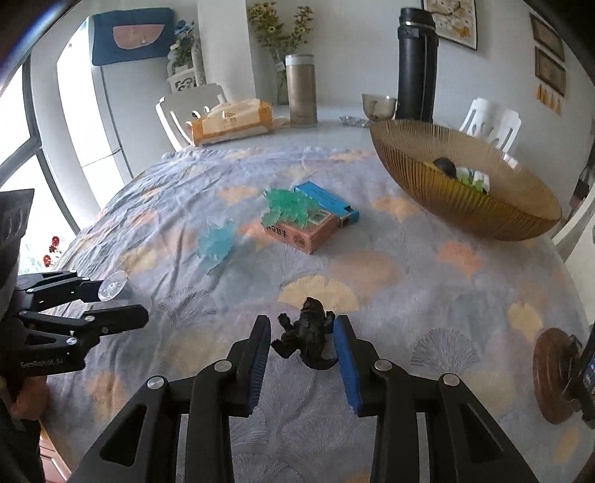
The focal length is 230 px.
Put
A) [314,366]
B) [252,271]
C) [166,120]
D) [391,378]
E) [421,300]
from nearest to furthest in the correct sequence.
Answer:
[391,378]
[314,366]
[421,300]
[252,271]
[166,120]

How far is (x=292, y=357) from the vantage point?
0.432ft

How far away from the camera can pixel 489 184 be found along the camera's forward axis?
0.739 feet

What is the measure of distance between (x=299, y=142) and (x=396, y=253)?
1.052 ft

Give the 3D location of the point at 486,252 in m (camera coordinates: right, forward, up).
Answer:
(0.193, 0.178, 0.011)

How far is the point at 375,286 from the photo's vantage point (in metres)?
0.164

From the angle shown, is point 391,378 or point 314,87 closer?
point 391,378

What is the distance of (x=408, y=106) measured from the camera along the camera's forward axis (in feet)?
1.470

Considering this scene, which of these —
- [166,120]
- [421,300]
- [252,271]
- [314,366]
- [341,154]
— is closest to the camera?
[314,366]

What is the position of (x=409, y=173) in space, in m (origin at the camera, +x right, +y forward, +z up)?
(0.096, 0.172, 0.078)

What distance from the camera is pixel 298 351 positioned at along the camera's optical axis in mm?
134

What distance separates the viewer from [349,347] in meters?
0.092

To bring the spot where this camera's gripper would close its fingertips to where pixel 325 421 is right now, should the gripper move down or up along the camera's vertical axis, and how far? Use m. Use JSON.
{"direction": "down", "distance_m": 0.050}

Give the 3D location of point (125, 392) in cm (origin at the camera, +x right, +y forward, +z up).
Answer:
(-12.5, 10.9, -9.2)

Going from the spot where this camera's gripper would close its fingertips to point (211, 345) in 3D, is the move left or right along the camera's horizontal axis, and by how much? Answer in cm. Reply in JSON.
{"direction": "left", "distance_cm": 6.0}

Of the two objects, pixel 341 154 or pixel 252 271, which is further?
pixel 341 154

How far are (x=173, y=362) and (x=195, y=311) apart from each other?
0.044 meters

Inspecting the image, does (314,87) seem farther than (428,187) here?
Yes

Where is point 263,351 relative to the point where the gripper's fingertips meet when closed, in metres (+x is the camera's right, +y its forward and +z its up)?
(-0.017, -0.033, -0.003)

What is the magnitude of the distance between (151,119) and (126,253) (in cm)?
105.7

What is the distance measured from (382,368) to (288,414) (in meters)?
0.067

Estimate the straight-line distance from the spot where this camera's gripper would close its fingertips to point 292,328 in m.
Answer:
0.007

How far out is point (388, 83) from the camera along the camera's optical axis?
0.707 meters

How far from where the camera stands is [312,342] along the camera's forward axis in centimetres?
12.4

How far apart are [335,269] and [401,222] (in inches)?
3.74

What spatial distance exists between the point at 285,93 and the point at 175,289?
3.287 feet

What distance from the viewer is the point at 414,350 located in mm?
126
